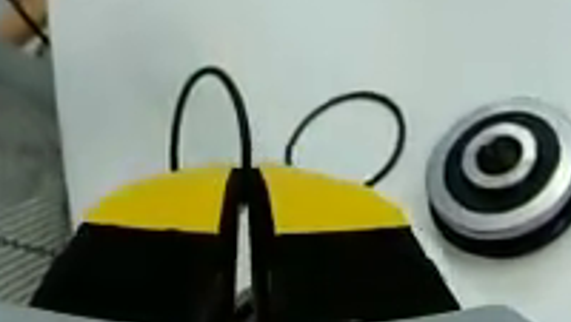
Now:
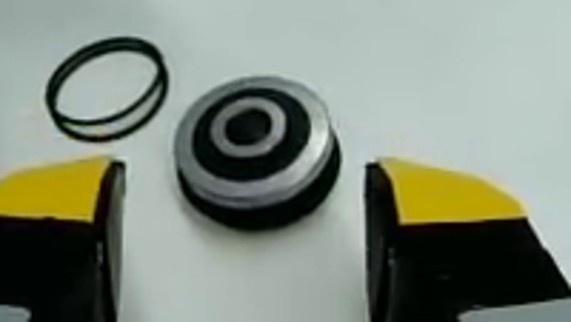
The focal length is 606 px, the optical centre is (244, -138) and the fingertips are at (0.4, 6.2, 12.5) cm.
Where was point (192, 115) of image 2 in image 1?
[440, 150]
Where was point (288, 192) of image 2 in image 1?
[545, 217]
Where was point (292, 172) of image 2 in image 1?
[547, 196]
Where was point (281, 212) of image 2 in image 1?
[536, 237]
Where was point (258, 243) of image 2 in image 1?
[515, 271]
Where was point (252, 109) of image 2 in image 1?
[501, 136]
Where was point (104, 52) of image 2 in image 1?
[329, 107]
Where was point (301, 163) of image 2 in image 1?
[554, 186]
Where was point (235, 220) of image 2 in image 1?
[492, 251]
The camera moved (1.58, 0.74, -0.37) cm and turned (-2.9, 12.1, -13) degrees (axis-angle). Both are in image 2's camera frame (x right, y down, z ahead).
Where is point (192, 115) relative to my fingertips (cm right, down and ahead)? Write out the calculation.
Same point in image 1: (440, 150)
Lens distortion: too large to triangulate
Depth by eye ~ 15.3 cm
Right of the camera ~ -1.4 cm
Down from the camera ~ 6.8 cm
From the fingertips = (right, down, depth) - fingertips = (-1.4, 6.8, 15.3) - (0.4, 6.2, 12.5) = (-1.8, 0.6, 2.8) cm
Between the fingers? no
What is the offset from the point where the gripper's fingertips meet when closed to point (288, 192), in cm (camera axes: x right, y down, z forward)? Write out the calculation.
Same point in image 1: (545, 217)
Lens distortion: too large to triangulate
Depth by eye ~ 12.9 cm
Right of the camera ~ 1.1 cm
Down from the camera ~ 7.9 cm
From the fingertips = (right, down, depth) - fingertips = (1.1, 7.9, 12.9) - (0.4, 6.2, 12.5) = (0.7, 1.7, 0.4) cm
Between the fingers? maybe
